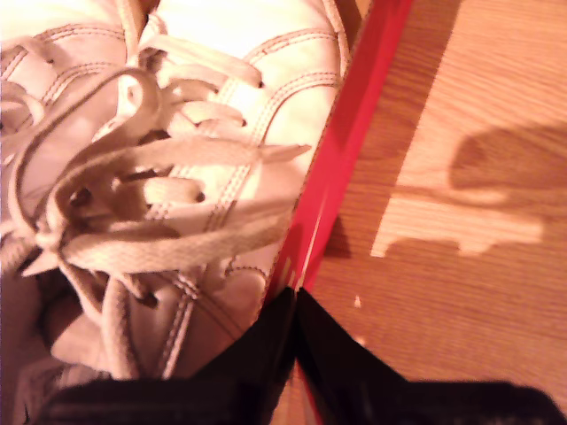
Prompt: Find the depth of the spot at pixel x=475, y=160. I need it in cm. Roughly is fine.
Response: 18 cm

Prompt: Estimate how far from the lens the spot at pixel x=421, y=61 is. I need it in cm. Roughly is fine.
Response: 19 cm

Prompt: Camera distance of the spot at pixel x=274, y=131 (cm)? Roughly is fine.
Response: 16 cm

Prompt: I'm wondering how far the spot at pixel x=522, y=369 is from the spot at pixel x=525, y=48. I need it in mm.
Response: 143 mm

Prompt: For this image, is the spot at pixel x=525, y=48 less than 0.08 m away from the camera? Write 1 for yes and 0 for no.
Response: 0

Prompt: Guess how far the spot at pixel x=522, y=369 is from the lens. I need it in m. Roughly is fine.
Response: 0.17 m

